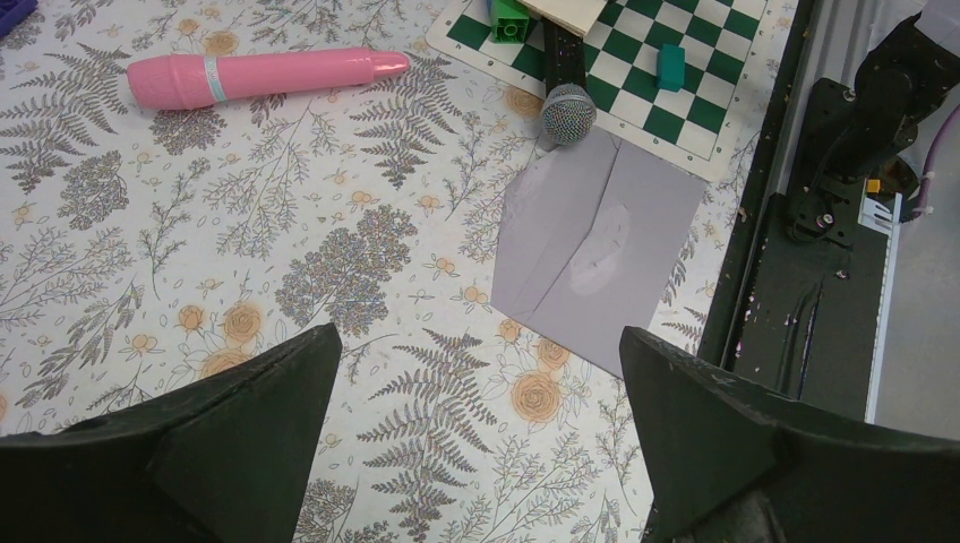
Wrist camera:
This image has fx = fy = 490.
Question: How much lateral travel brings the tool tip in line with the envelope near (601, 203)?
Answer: 113 mm to the right

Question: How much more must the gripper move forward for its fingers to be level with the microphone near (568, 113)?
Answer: 308 mm

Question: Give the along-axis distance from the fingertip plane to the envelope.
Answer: 263 mm

